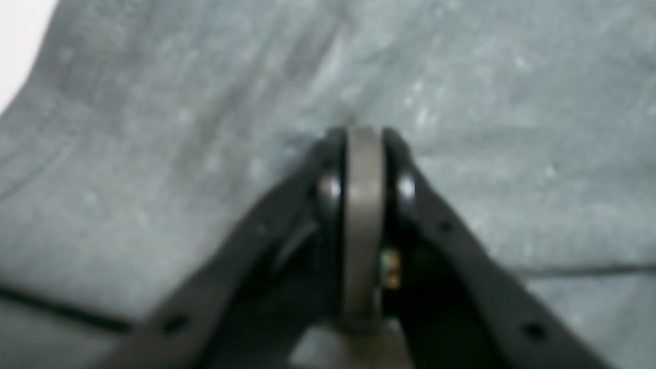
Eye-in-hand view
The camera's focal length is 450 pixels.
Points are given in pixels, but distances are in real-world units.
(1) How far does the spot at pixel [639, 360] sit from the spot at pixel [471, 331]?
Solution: Approximately 11.7 cm.
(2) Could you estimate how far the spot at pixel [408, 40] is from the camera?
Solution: It's roughly 14.7 cm from the lens.
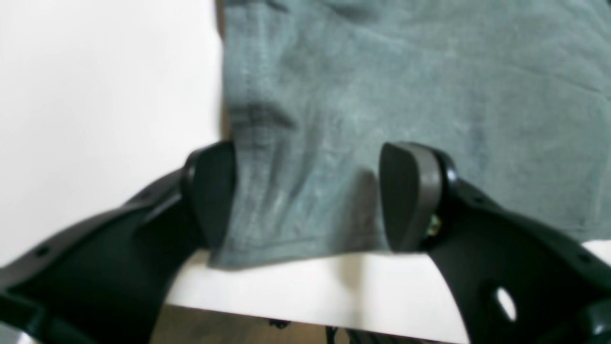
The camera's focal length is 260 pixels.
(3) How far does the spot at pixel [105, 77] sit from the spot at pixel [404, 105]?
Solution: Approximately 15.1 cm.
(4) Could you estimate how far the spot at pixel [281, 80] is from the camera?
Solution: It's roughly 12.7 cm from the lens.
